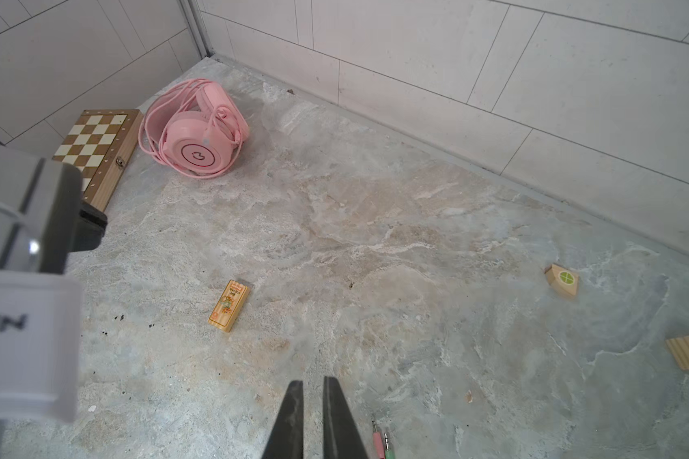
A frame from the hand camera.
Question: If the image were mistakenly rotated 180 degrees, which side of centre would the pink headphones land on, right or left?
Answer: Right

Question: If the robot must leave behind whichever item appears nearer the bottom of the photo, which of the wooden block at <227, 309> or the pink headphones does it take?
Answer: The pink headphones

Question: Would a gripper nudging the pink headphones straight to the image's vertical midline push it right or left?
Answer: Right

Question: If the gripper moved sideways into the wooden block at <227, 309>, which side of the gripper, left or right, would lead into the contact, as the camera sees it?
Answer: Left

